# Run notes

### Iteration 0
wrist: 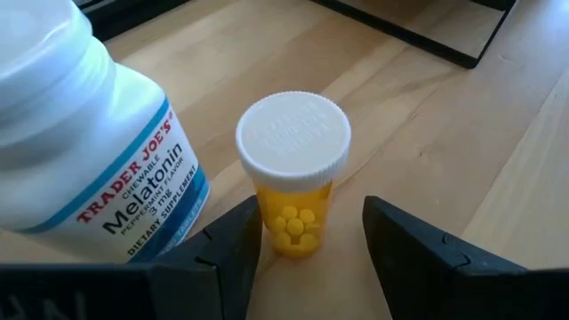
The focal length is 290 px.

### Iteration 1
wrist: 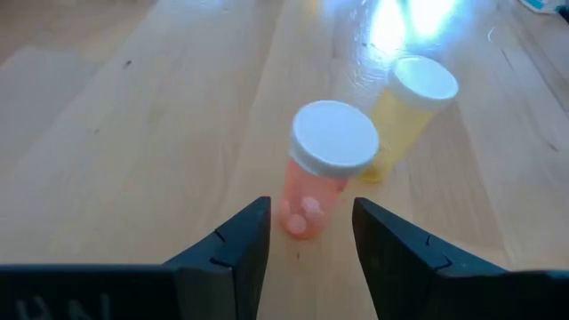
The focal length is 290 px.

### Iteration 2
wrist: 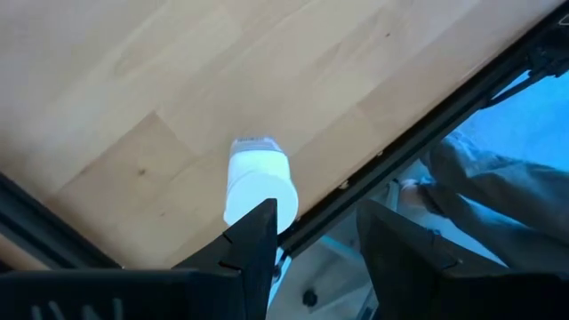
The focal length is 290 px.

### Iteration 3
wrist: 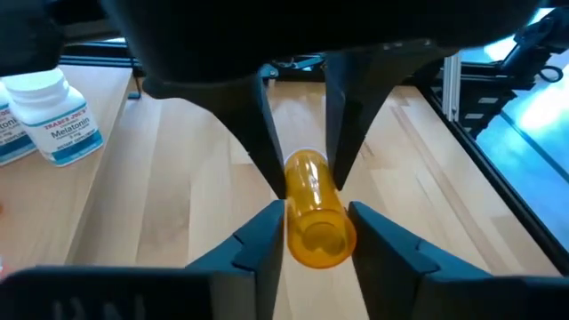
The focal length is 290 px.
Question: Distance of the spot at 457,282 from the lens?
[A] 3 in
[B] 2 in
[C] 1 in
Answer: B

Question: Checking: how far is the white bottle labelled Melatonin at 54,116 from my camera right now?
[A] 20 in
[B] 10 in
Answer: B

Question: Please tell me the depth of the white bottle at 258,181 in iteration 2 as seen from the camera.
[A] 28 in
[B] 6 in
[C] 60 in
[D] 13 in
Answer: B

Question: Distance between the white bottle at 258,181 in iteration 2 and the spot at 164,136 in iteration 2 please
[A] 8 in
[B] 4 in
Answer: B

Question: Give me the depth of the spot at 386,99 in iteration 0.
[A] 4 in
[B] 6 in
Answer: B

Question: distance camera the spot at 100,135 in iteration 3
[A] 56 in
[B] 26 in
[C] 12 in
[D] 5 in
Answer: C

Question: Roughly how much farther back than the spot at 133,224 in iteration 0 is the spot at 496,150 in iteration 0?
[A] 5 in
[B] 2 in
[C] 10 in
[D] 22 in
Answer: B

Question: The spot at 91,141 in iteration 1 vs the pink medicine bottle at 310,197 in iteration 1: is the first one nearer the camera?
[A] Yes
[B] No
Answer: B

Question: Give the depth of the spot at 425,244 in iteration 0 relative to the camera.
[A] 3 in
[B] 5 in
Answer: A

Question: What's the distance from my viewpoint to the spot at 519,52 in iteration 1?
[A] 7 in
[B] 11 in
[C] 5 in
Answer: B

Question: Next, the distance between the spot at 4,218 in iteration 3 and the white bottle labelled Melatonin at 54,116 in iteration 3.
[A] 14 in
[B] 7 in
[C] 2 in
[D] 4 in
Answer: D

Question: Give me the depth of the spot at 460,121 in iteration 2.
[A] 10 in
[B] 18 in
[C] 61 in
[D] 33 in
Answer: A

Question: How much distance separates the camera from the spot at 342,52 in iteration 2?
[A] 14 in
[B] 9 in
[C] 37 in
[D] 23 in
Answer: B

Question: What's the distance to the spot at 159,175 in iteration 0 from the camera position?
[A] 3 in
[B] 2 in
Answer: A

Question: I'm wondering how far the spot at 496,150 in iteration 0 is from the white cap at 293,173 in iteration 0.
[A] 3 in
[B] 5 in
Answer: B

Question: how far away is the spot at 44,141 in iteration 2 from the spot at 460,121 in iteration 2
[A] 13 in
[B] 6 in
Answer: A

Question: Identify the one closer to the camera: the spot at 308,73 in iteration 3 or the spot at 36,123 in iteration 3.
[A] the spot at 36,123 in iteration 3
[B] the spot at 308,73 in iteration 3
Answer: A

